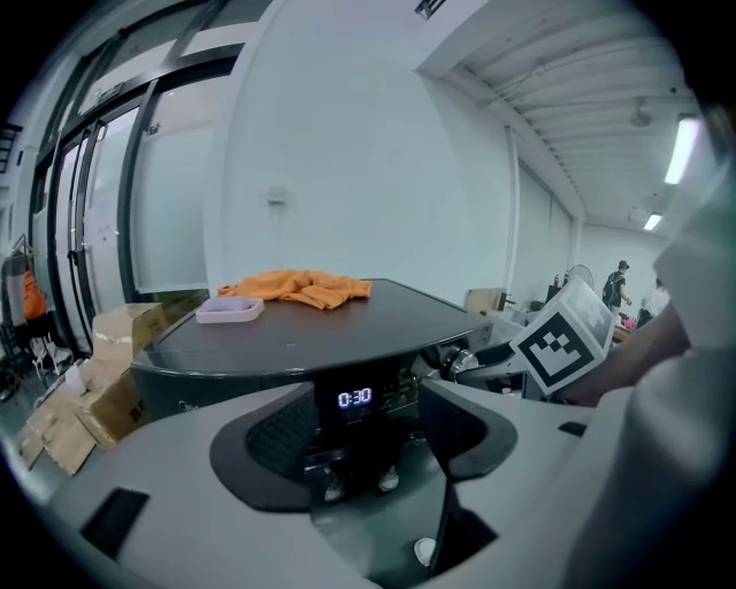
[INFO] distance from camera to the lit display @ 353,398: 7.6 inches
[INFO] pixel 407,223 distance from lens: 39.2 inches
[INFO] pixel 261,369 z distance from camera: 6.4 inches
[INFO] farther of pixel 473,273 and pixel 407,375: pixel 473,273
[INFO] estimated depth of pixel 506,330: 44.8 inches
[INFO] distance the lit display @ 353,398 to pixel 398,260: 36.9 inches
